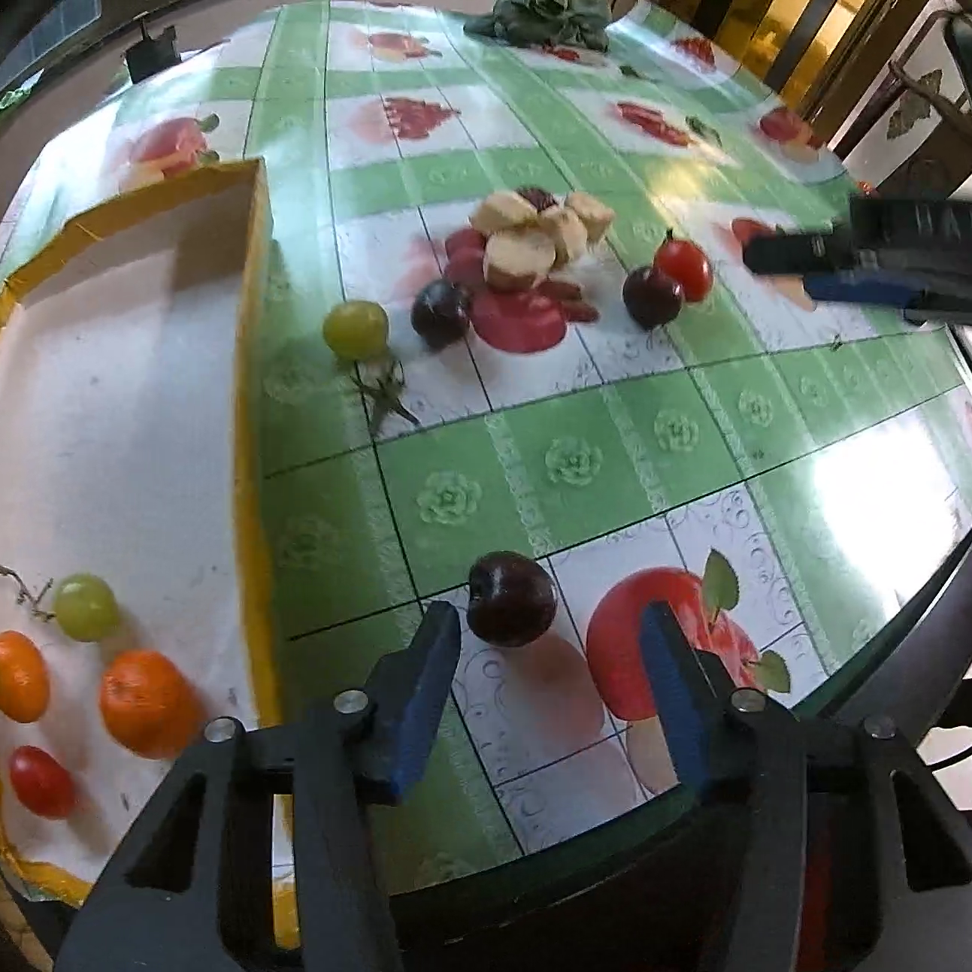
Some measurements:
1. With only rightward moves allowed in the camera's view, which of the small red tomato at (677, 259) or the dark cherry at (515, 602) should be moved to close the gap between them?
the dark cherry
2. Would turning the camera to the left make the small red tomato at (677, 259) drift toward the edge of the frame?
yes
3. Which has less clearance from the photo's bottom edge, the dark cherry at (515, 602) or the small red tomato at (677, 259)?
the dark cherry
